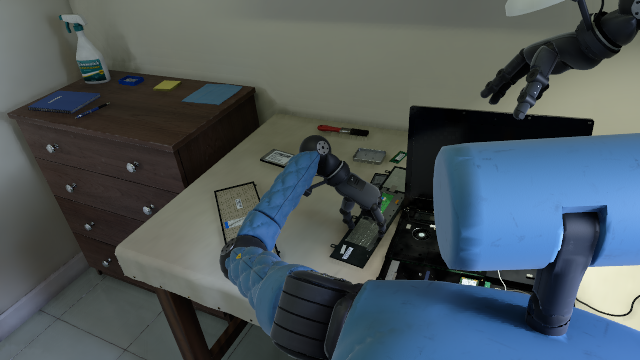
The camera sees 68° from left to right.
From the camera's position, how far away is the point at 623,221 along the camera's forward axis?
366 mm

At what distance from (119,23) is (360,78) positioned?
3.412ft

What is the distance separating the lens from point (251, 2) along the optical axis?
1548 millimetres

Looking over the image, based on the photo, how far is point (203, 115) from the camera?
1546 millimetres

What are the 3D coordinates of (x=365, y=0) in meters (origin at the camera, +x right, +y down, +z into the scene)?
(0.132, -0.521, 1.369)

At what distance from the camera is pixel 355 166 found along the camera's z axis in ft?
4.548

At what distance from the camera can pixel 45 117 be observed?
165.8 cm

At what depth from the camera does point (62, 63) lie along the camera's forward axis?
196.6cm

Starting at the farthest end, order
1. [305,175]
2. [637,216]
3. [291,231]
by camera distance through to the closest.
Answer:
[291,231] → [305,175] → [637,216]

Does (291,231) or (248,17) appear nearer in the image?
(291,231)

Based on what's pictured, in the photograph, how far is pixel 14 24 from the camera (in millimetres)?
1770

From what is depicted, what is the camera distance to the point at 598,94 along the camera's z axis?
1.222m

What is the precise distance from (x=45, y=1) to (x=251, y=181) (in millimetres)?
1230

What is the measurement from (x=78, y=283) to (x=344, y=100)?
152.9cm

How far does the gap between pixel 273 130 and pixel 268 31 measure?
0.330 metres

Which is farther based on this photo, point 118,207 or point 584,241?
point 118,207

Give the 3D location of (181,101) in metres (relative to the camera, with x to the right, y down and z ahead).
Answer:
(-0.488, -0.276, 1.660)

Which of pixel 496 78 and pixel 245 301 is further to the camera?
pixel 245 301

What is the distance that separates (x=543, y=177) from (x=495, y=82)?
43.7cm

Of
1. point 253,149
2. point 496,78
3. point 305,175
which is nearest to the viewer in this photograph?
point 496,78

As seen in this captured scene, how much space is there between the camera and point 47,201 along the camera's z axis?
2019 millimetres

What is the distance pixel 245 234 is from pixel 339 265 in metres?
0.257

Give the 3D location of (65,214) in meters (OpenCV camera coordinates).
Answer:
(-1.070, 0.145, 1.982)
